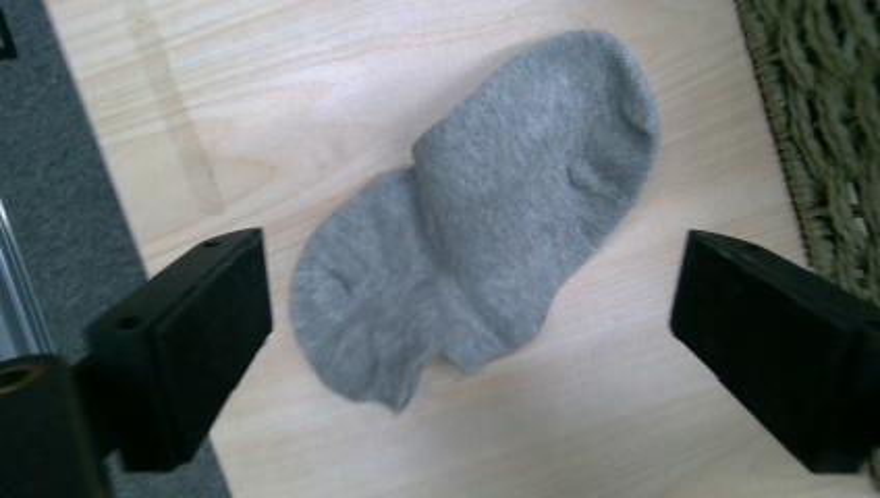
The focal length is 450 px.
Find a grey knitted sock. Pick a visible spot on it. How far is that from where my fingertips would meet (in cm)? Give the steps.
Where the fingertips would meet: pixel (480, 257), depth ~ 11.2 cm
Grey knitted sock: pixel (434, 264), depth ~ 16.0 cm
Forward = object depth - fingertip depth = 16.0 - 11.2 = 4.8 cm
Right of the fingertips ~ -1.2 cm
Down from the fingertips ~ 0.3 cm
Straight-line distance = sqrt(forward**2 + right**2 + down**2) = sqrt(4.8**2 + (-1.2)**2 + 0.3**2) = 5.0 cm
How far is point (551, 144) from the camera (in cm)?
15.7
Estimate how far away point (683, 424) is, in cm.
17.1
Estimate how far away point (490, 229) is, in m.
0.154
